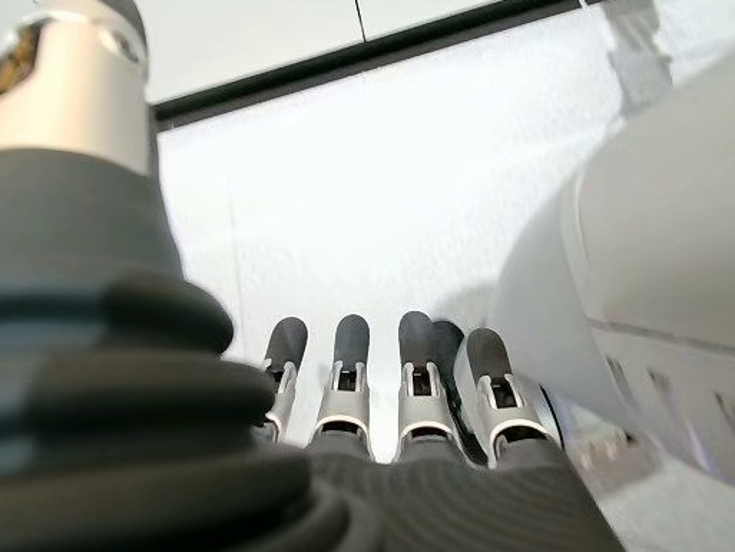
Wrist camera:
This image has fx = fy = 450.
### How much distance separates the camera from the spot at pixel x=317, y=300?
27.4 in

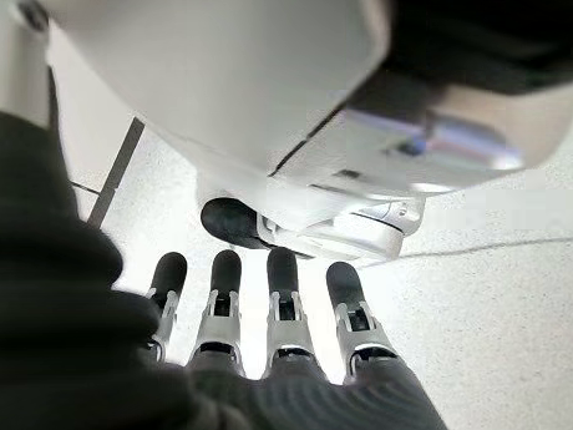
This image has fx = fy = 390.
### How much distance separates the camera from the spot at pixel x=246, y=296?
23.0 in

